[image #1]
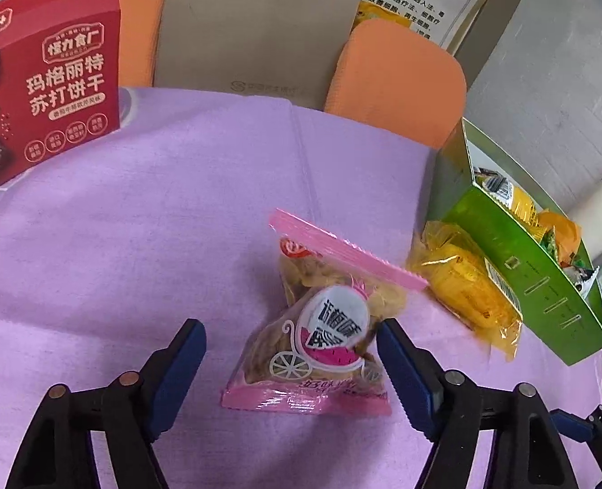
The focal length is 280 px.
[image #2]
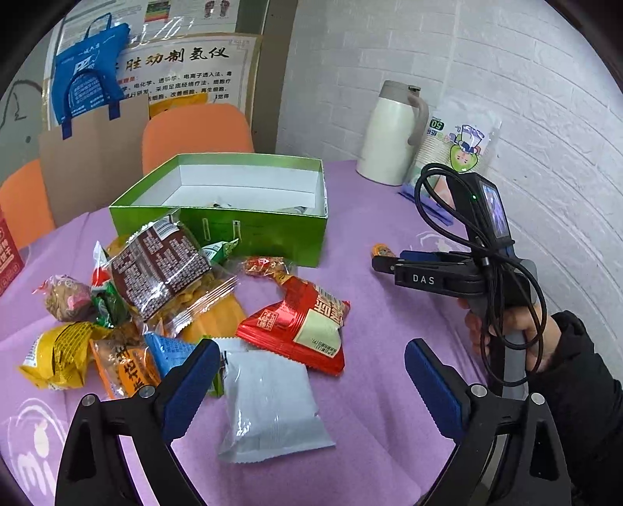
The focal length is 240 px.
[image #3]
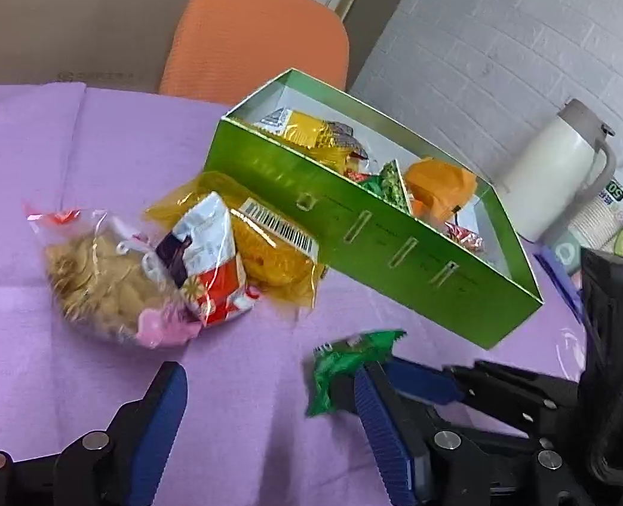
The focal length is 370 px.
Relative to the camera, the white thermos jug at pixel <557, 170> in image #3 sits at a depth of 49.7 centimeters.
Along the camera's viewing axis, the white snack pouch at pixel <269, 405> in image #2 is 13.7 centimeters out.
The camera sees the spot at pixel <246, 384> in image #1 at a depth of 10.6 centimeters.
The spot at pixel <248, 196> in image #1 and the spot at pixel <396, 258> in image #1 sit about 11.2 centimeters from each other.
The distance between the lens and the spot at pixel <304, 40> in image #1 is 49.4 centimeters.
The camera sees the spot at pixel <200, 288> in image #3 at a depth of 16.5 centimeters.
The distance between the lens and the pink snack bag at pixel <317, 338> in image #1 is 9.9 centimeters.
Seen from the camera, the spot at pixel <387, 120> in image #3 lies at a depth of 39.5 centimeters.
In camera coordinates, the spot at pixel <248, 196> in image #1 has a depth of 18.1 centimeters.
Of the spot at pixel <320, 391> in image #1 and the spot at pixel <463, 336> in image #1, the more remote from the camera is the spot at pixel <463, 336> in image #1.
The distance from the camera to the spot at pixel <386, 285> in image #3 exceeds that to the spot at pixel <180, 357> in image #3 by 10.3 centimeters.
